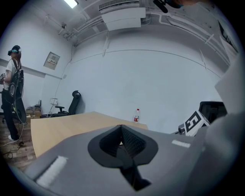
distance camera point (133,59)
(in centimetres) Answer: 103.2 centimetres
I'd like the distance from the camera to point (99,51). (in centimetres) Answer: 130.0 centimetres
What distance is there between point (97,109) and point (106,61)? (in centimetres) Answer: 110.3 centimetres
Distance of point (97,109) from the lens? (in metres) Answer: 1.128 metres
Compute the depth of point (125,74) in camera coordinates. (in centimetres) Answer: 104.4 centimetres
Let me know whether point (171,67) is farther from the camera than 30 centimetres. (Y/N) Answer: Y
